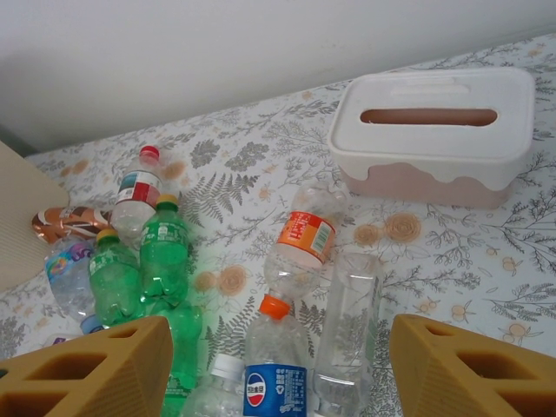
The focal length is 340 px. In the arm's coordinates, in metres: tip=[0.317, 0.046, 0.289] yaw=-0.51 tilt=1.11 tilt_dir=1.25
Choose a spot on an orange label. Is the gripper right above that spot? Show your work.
Orange label: at (307, 232)
Spot straight below the gripper: (390, 411)
Error right in the picture: about -0.050 m
Error up in the picture: about 0.162 m
Picture right, in the arm's axes = (cos(yaw), sin(yaw)) = (cos(-0.51), sin(-0.51)) = (0.873, -0.488)
Picture up, in the arm's axes = (-sin(yaw), cos(yaw)) = (0.488, 0.873)
Move = error right * picture right + error up * picture up = -0.050 * (0.873, -0.488) + 0.162 * (0.488, 0.873) = (0.035, 0.166) m
Target = tip + move = (0.317, 0.046) + (0.035, 0.166) = (0.352, 0.212) m
Distance to move = sqrt(0.035^2 + 0.166^2) = 0.170 m
Lined up (within 0.02 m)? 0.170 >= 0.02, so no
